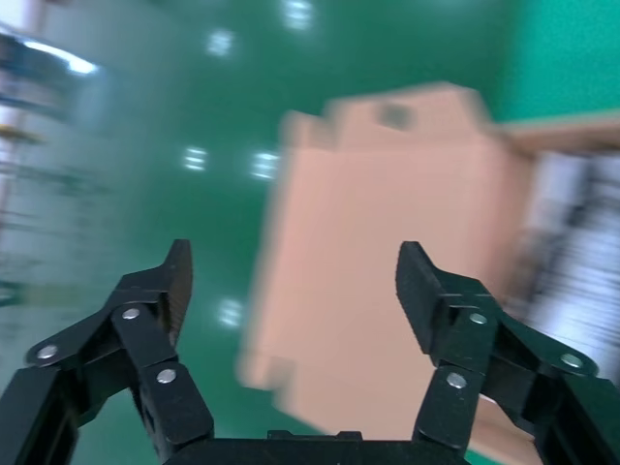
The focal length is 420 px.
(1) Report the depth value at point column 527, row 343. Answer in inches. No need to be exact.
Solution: About 4 inches.
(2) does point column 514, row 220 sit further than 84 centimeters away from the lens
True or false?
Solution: False.
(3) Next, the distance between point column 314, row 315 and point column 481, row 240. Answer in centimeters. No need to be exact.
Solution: roughly 17 centimeters
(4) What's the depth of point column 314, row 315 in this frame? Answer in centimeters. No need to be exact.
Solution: Its depth is about 43 centimeters.
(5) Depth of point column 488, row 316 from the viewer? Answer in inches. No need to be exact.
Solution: About 5 inches from the camera.
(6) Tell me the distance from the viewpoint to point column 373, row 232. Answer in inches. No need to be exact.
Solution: Estimated at 16 inches.
